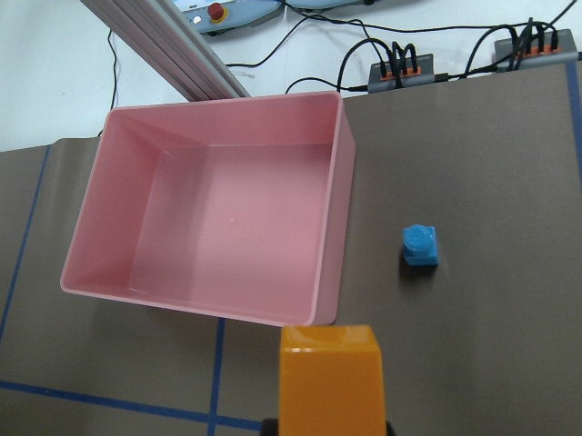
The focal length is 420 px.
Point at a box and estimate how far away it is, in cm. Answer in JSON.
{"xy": [328, 227], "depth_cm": 40.9}
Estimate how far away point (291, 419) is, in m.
0.123
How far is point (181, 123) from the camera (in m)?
0.557
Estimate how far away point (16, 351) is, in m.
0.629
